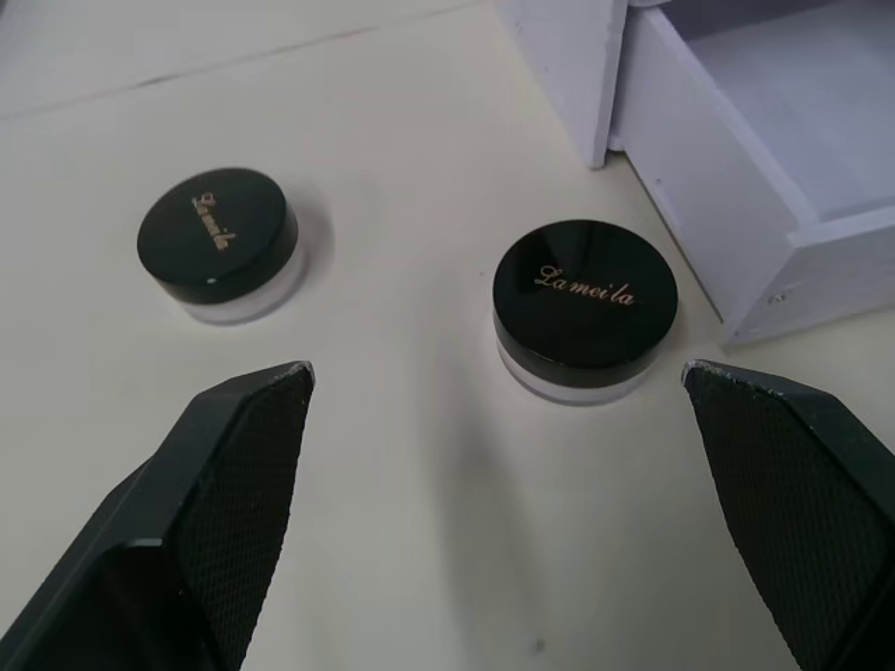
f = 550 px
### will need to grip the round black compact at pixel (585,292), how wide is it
5.0 cm

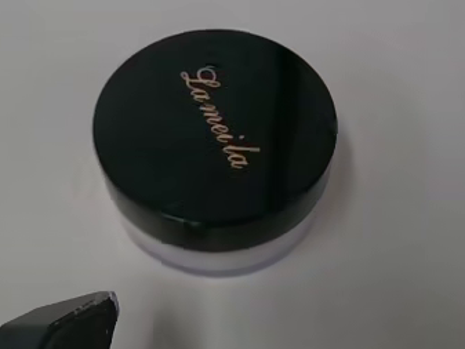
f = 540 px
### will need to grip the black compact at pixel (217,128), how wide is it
4.9 cm

